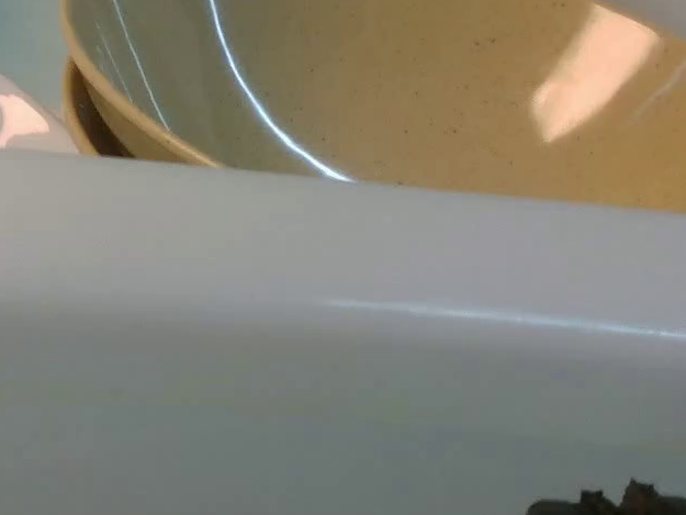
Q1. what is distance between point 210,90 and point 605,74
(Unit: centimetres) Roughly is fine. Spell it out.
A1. Fourteen centimetres.

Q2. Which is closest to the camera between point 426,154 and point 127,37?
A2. Point 127,37.

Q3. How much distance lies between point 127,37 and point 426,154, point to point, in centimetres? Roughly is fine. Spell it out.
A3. Twelve centimetres.

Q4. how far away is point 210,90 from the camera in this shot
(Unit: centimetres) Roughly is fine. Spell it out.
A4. Thirty-five centimetres.

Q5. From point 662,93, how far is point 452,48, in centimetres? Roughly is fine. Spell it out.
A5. Eight centimetres.

